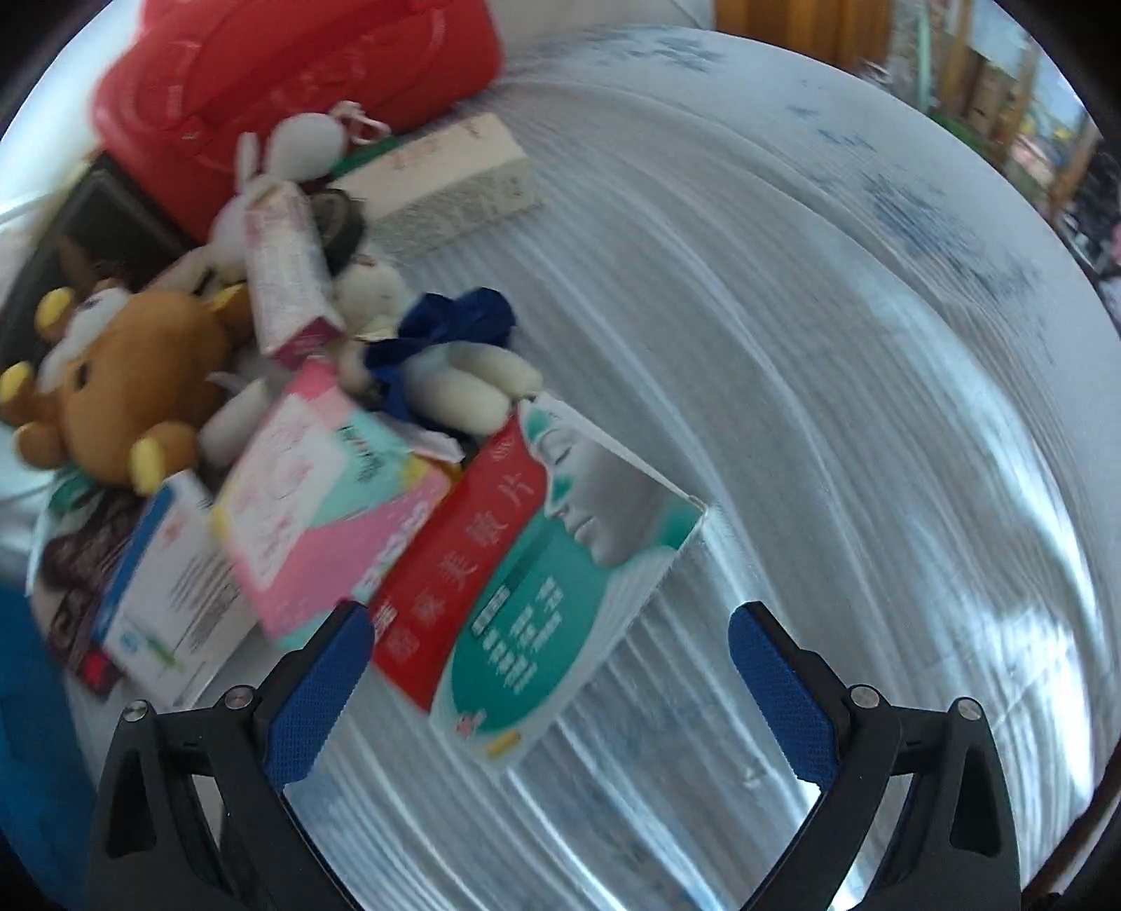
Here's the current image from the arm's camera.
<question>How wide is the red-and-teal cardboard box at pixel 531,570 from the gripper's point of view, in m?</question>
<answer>0.068 m.</answer>
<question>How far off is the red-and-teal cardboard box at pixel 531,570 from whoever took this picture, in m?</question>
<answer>0.126 m.</answer>
